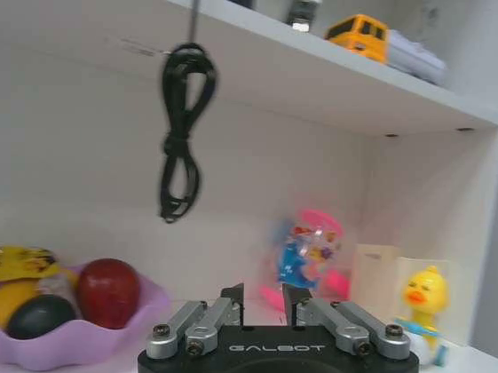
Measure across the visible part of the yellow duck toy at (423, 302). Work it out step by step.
Real size ≈ 8.7 cm
Endpoints: (416, 322), (436, 267)
Apparent size = sqrt((436 - 416)^2 + (322 - 267)^2) = 59 px
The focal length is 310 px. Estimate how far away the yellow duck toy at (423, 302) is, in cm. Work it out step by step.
Distance from the camera = focal length * real size / apparent size = 310 * 8.7 / 59 = 45.7 cm
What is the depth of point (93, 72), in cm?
43.1
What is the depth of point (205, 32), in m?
0.295
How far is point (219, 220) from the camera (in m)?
0.547
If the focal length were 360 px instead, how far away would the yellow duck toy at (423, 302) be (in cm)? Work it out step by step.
Distance from the camera = focal length * real size / apparent size = 360 * 8.7 / 59 = 53.1 cm
